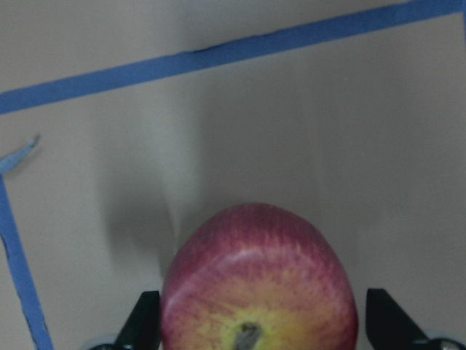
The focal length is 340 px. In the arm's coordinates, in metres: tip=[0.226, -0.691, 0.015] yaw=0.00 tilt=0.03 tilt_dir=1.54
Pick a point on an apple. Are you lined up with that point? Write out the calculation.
Apple: at (256, 282)
Spot straight below the gripper: (261, 297)
Error right in the picture: about -0.004 m
Error up in the picture: about 0.020 m
Picture right, in the arm's axes = (cos(yaw), sin(yaw)) = (cos(0.00), sin(0.00)) = (1.000, 0.000)
Picture up, in the arm's axes = (-sin(yaw), cos(yaw)) = (0.000, 1.000)
Move = error right * picture right + error up * picture up = -0.004 * (1.000, 0.000) + 0.020 * (0.000, 1.000) = (-0.004, 0.020) m
Target = tip + move = (0.226, -0.691) + (-0.004, 0.020) = (0.222, -0.671) m
Distance to move = sqrt((-0.004)^2 + 0.020^2) = 0.02040 m
Lined up (within 0.02 m)? 0.02040 >= 0.02, so no
